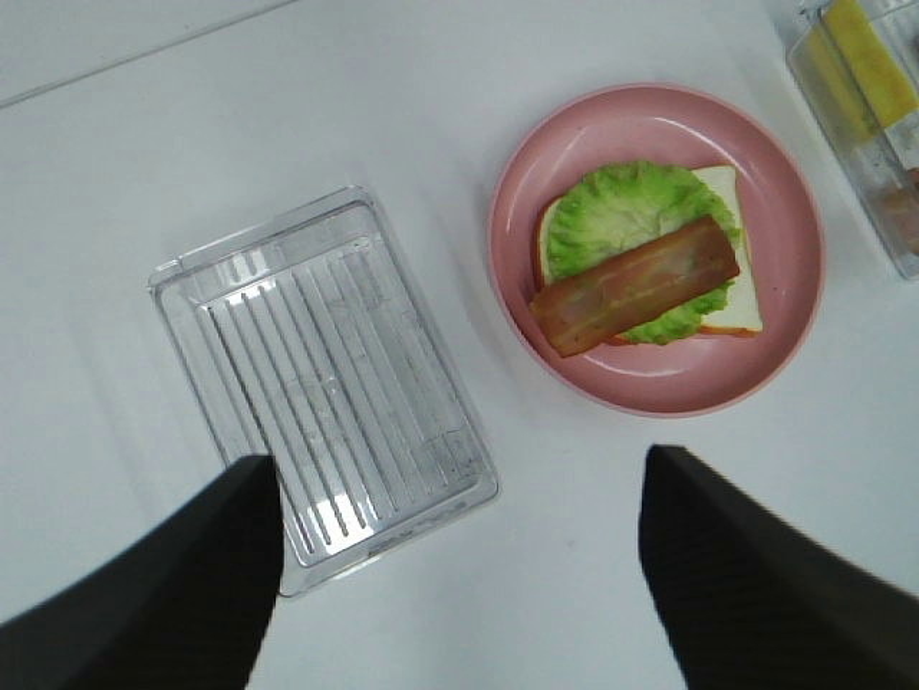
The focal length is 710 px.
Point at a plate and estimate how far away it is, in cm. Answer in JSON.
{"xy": [662, 122], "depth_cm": 46.5}
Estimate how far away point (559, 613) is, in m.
0.42
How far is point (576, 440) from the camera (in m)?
0.44
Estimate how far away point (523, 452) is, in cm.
44.0
